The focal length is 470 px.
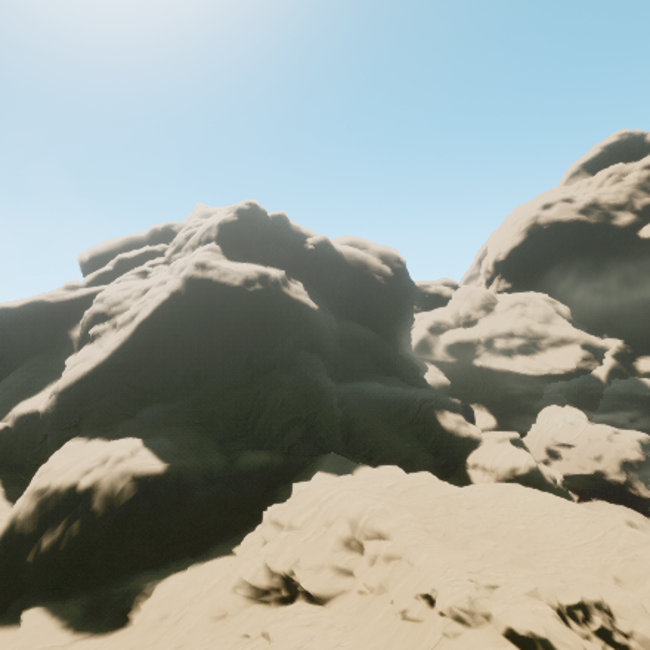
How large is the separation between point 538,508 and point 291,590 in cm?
1765

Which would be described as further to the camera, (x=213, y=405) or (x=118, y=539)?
(x=213, y=405)

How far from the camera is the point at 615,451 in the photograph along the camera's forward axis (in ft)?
178

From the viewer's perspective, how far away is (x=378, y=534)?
23.5 metres

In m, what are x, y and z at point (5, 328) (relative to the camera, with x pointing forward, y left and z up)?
(53.45, 33.71, -0.37)

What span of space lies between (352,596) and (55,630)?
15382 millimetres

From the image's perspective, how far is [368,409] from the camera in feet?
154

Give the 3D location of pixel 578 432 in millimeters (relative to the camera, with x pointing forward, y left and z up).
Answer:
(59372, -33214, -14027)

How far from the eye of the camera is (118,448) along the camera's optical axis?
33.0 m

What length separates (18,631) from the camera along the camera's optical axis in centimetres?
2492

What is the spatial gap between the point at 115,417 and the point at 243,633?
22738 mm

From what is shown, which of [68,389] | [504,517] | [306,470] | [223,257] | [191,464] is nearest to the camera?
[504,517]

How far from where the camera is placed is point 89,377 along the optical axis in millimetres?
40994

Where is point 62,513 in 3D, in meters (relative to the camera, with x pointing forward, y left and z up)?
(30.17, 15.62, -11.33)

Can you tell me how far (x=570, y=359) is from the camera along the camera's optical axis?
72804mm

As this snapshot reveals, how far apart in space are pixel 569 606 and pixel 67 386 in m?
37.9

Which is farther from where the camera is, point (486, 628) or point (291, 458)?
point (291, 458)

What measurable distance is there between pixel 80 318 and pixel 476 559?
45.9 metres

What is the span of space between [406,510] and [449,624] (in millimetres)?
11870

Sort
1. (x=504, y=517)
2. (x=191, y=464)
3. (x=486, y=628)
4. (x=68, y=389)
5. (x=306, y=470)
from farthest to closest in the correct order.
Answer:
1. (x=68, y=389)
2. (x=306, y=470)
3. (x=191, y=464)
4. (x=504, y=517)
5. (x=486, y=628)

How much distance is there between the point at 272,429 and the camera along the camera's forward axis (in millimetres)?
39970

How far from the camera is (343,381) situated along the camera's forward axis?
53.1m

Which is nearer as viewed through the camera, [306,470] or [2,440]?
[306,470]
